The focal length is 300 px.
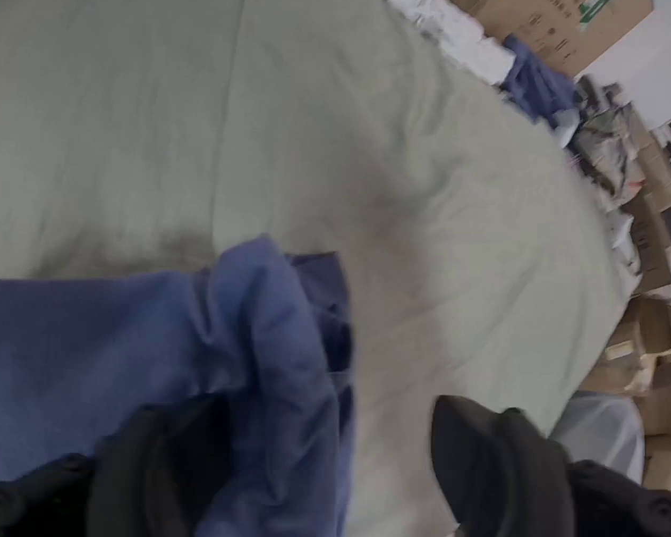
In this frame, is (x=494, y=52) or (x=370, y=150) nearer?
(x=370, y=150)

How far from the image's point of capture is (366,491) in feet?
0.524

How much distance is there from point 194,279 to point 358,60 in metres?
0.288

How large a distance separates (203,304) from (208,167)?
99 millimetres

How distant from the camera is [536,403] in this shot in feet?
0.784

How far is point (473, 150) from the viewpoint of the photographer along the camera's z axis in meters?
0.306

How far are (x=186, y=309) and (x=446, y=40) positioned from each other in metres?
0.507

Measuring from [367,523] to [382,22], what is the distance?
0.567m

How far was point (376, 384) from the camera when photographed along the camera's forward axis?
7.23 inches

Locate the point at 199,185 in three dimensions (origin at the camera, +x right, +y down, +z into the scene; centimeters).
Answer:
(-8.6, -5.3, 17.4)

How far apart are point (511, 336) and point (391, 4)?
54.9 centimetres

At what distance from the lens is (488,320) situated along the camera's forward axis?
238 mm

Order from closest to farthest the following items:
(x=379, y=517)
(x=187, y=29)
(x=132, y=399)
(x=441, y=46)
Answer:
(x=132, y=399), (x=379, y=517), (x=187, y=29), (x=441, y=46)

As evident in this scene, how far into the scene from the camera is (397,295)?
20.7 centimetres

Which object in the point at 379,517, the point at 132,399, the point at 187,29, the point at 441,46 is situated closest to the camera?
the point at 132,399

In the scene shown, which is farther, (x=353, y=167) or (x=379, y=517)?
(x=353, y=167)

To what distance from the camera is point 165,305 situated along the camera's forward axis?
0.124 meters

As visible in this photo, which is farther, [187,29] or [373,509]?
[187,29]

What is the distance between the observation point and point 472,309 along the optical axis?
234 millimetres

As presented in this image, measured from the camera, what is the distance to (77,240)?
135 millimetres

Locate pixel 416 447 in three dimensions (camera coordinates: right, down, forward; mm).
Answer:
(56, 124, 181)

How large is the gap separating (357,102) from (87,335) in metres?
0.272

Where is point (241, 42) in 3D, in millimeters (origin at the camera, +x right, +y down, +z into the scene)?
(-89, -216, 226)
